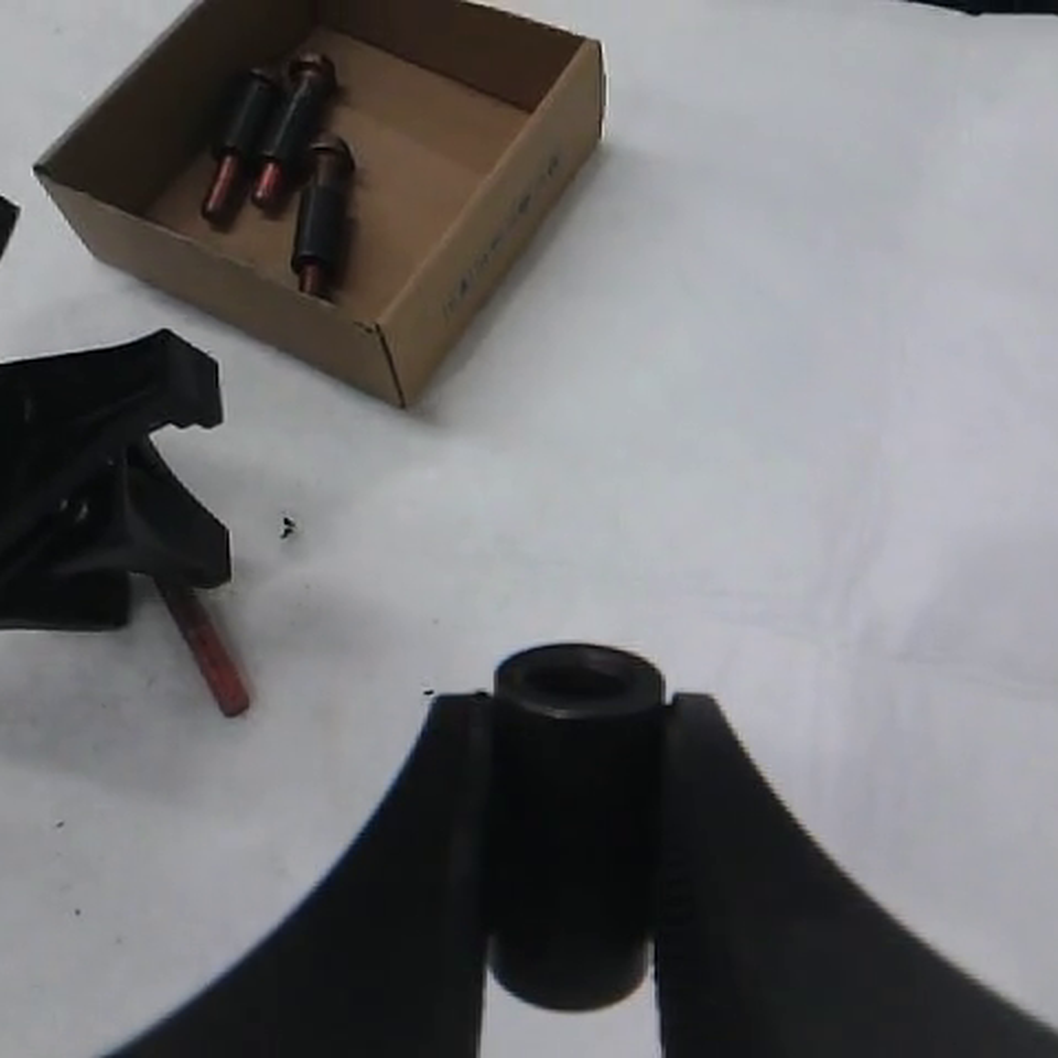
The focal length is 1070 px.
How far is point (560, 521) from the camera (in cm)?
38.4
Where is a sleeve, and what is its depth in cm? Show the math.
Position in the image: (576, 858)
Edges: (566, 1011), (583, 645)
Apparent size = sqrt((583 - 566)^2 + (1011 - 645)^2) = 366 px
Real size ≈ 3.7 cm
Depth = focal length * real size / apparent size = 1070 * 3.7 / 366 = 10.8 cm
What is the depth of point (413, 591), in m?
0.373
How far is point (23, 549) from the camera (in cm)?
29.2
